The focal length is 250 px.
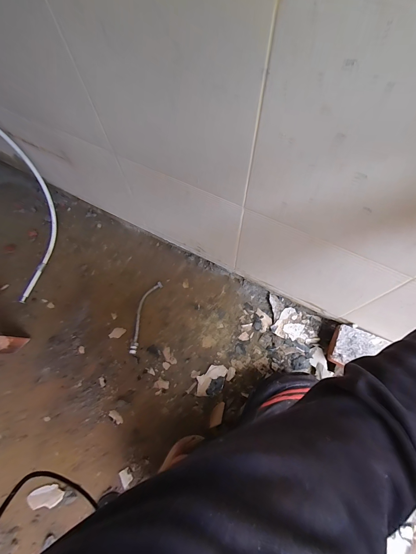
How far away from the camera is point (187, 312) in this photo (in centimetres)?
81.4

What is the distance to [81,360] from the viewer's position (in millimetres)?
740

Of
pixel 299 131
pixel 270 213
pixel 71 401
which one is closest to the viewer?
pixel 299 131

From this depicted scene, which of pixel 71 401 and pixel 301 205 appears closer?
pixel 301 205

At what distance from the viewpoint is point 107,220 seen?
94.1 centimetres

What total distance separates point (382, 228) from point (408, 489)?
35.1cm

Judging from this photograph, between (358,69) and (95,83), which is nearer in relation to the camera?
(358,69)

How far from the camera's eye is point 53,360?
73.4 centimetres

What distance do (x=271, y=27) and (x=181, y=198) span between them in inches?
15.18

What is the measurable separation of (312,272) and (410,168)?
325 mm

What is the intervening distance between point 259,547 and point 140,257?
0.829m

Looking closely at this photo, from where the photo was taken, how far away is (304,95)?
11.34 inches

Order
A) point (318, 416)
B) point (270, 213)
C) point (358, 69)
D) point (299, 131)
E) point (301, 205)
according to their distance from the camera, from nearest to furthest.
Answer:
point (318, 416) → point (358, 69) → point (299, 131) → point (301, 205) → point (270, 213)

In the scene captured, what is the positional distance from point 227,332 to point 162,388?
0.254 metres

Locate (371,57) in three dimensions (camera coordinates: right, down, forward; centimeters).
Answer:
(15.3, -20.5, 23.4)

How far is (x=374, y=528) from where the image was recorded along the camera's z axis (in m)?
0.126

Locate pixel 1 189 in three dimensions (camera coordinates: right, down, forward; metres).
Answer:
(-0.755, -0.319, 0.913)

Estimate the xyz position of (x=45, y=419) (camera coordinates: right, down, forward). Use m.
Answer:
(-0.442, 0.388, 0.680)

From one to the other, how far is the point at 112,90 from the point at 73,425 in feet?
2.642

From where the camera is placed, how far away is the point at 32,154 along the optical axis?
0.815 meters

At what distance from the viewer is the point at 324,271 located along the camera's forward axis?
1.858ft

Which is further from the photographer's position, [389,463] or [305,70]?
[305,70]

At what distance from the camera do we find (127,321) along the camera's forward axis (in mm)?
803
